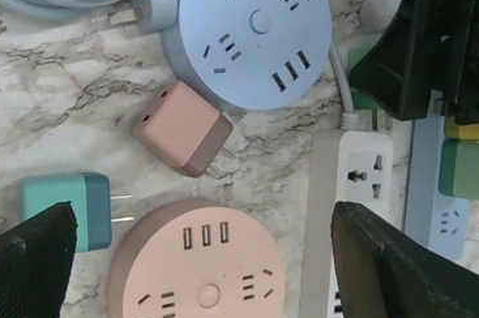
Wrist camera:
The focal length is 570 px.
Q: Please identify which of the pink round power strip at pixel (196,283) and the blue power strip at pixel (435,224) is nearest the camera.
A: pink round power strip
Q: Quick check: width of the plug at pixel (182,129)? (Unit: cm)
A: 5
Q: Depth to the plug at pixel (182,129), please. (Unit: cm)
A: 33
